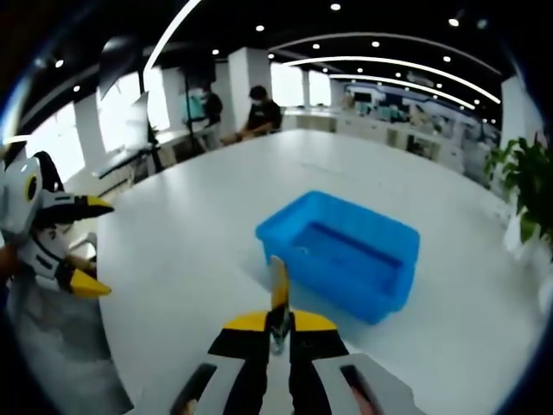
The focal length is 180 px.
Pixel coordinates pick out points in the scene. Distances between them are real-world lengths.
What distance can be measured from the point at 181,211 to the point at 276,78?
486.7 centimetres

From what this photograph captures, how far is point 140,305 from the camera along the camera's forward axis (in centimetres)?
16.9

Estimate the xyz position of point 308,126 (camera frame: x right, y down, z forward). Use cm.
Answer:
(52.4, -161.8, 285.2)

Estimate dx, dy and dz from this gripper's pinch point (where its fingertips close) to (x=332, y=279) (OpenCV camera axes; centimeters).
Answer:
(4.6, -0.6, 3.4)

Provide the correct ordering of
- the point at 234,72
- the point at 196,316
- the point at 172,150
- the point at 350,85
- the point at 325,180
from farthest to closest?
1. the point at 350,85
2. the point at 234,72
3. the point at 172,150
4. the point at 325,180
5. the point at 196,316

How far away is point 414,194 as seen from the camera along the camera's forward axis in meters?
0.364

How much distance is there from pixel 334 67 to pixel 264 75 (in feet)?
8.771

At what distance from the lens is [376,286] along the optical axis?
187mm

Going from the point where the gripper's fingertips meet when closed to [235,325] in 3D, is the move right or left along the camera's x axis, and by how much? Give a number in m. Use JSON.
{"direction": "left", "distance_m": 0.026}

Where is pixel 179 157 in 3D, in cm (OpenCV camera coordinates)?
(-136.9, -86.1, 216.1)

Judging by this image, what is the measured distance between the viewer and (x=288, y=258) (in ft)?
0.621

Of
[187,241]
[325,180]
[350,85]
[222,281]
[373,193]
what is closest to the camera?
[222,281]

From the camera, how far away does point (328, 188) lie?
38.8 centimetres

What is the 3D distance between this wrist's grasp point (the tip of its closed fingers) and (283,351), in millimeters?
61

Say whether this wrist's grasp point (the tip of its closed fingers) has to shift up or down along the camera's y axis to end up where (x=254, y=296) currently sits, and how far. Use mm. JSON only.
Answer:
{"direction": "down", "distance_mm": 23}

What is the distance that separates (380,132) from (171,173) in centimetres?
234.0

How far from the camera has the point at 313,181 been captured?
0.420 meters

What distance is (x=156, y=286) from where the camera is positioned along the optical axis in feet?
0.645

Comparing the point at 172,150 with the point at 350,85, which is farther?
the point at 350,85

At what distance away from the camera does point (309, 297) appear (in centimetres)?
18.6

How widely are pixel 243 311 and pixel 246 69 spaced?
150.85 inches

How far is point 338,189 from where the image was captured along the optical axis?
38.0cm

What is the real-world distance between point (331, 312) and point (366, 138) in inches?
97.69

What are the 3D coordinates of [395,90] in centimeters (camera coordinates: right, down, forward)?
(315.2, -351.1, 325.4)

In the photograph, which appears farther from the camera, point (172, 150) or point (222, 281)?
point (172, 150)

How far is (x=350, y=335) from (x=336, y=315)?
2.8 centimetres

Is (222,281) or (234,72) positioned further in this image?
(234,72)
